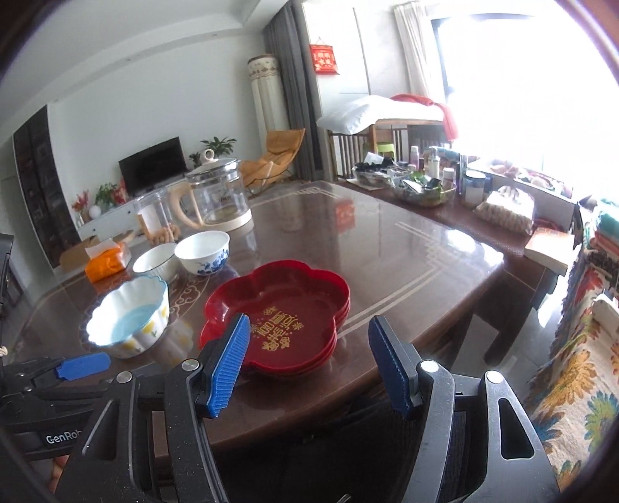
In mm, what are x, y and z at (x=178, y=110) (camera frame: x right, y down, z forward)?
(-1588, -1809, 2250)

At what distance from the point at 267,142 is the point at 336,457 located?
2771mm

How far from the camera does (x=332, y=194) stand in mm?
736

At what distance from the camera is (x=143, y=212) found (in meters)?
0.541

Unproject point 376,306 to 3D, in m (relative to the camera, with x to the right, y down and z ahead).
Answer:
(0.096, 0.068, 0.312)

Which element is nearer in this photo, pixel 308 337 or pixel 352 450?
pixel 352 450

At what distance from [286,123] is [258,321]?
287.1cm

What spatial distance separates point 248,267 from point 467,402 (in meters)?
0.423

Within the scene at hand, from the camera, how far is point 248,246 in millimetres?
519

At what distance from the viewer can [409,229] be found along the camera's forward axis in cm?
47.6

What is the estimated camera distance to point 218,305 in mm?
301

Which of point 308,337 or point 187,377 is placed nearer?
point 187,377

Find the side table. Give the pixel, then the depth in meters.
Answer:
[499, 232], 0.512 meters

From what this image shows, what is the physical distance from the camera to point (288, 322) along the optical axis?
28.5 centimetres

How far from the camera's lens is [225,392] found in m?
0.076

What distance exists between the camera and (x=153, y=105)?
2.065 meters

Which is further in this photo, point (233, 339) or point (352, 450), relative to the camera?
point (352, 450)

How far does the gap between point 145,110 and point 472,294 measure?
339.9 cm
